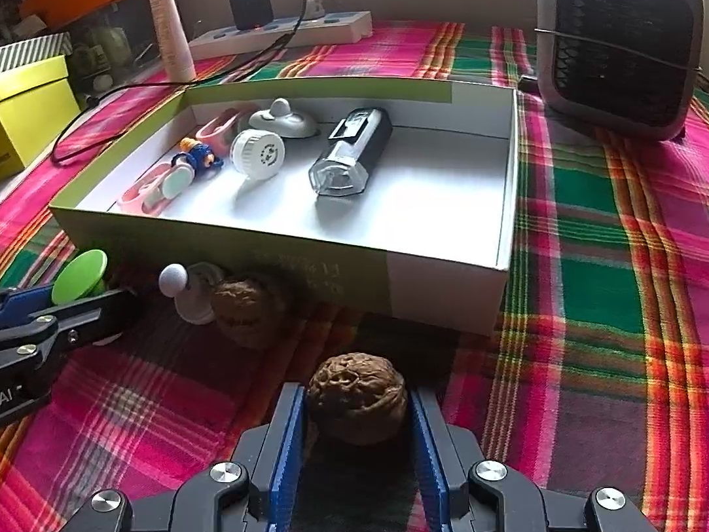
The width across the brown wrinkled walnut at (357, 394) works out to 28 mm.
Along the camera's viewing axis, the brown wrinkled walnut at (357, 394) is 105 mm out.
